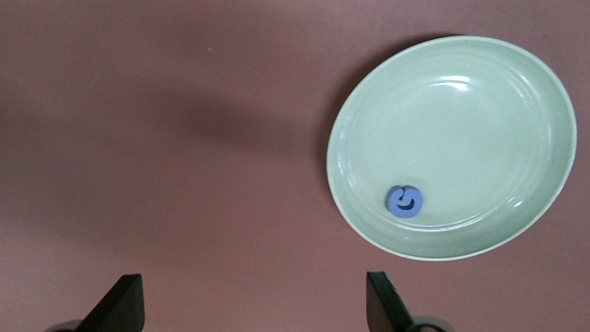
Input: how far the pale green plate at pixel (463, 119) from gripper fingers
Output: 23.9 centimetres
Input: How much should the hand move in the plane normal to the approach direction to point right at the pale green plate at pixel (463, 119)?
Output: right: 16.7 centimetres and up: 6.0 centimetres
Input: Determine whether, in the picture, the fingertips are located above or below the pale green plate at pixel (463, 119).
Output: below
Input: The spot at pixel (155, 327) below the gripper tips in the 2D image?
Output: yes
